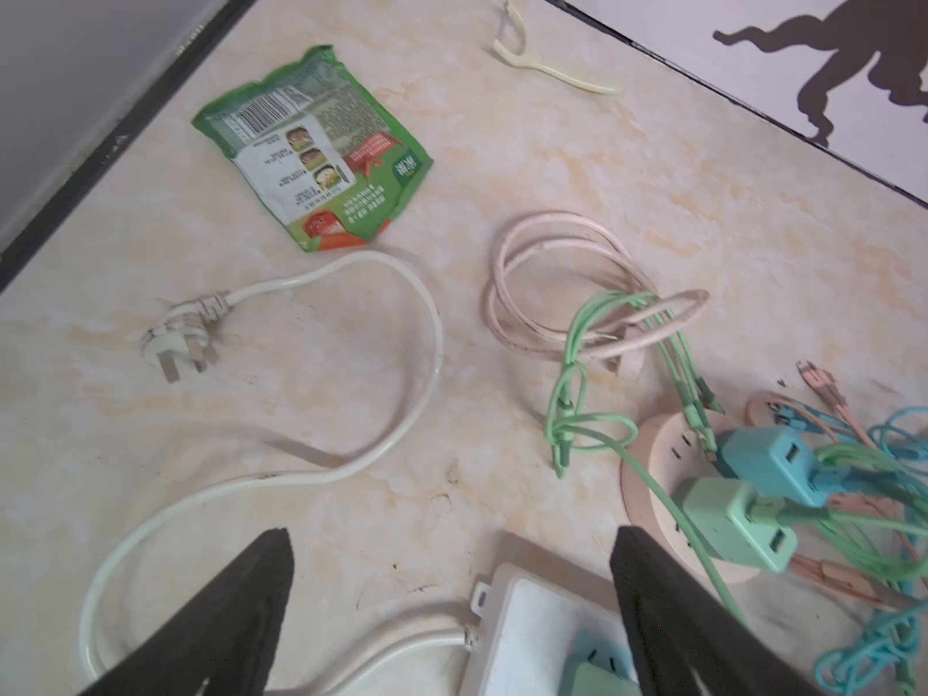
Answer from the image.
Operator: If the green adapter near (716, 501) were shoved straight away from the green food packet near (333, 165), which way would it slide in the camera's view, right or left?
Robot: right
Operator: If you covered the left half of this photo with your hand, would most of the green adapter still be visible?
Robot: yes
